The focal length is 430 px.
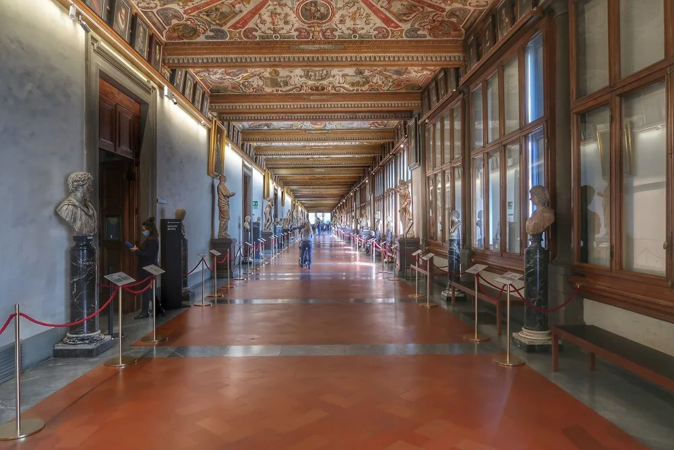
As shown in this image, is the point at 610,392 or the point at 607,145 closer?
the point at 610,392

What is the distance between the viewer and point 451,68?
940 cm

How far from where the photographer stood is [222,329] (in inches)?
247

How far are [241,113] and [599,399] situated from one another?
1170 centimetres

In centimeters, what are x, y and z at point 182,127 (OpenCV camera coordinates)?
(-364, -231, 1011)

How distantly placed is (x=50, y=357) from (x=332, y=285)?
6749 millimetres

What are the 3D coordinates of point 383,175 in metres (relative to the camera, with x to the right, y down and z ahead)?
(2.27, -2.42, 21.06)

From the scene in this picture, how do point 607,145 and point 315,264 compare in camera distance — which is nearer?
point 607,145

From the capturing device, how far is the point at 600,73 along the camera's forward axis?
194 inches

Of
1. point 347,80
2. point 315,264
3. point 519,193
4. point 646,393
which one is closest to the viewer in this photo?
point 646,393

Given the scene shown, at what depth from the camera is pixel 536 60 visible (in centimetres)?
627

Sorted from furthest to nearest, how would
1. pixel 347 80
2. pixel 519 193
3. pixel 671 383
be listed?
pixel 347 80, pixel 519 193, pixel 671 383

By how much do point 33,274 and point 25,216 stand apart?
0.65 metres

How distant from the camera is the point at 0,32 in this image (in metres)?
4.20

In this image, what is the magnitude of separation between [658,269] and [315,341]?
12.6 feet

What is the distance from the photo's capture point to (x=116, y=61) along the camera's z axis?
657cm

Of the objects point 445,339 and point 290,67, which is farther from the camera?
point 290,67

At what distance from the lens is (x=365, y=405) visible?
3.54 meters

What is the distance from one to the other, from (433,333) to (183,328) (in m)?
3.64

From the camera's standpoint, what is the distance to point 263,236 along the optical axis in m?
22.0

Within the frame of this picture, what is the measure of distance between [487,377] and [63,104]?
18.8 feet

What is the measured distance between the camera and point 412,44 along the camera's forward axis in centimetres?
845

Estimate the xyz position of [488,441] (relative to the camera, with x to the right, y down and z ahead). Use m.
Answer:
(1.05, 1.50, 2.96)
